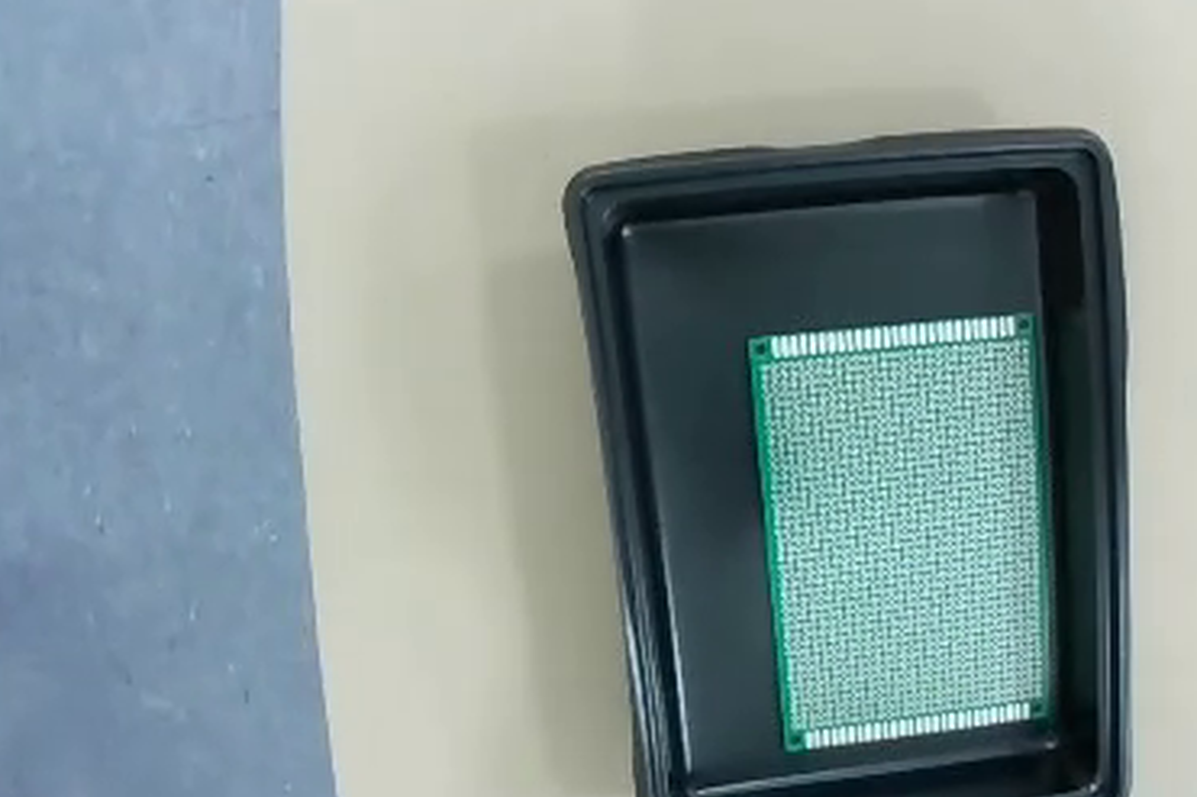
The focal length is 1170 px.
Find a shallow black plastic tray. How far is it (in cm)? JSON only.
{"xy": [708, 250], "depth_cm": 29.9}
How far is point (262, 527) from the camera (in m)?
1.20
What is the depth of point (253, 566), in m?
1.21
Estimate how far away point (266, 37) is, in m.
1.08
